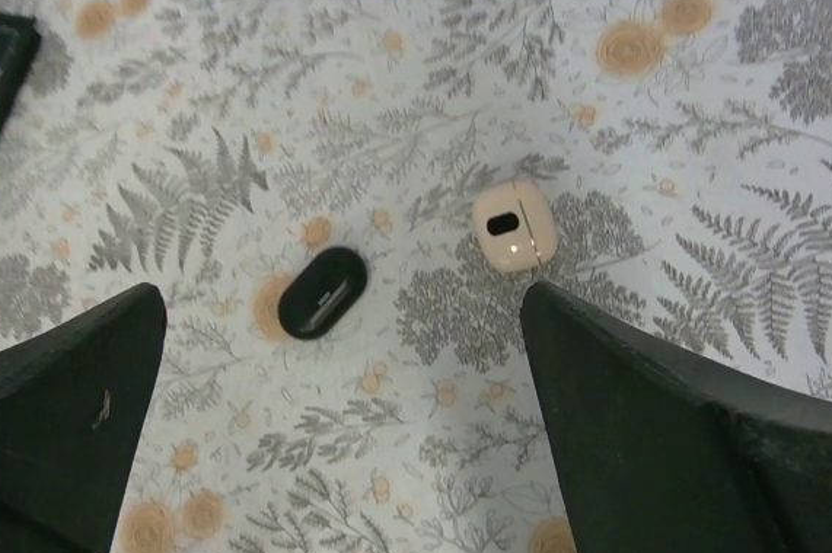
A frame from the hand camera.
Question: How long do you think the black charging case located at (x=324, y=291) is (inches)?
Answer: 2.6

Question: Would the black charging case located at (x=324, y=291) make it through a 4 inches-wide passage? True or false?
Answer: true

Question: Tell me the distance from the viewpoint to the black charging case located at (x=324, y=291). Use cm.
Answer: 39.3

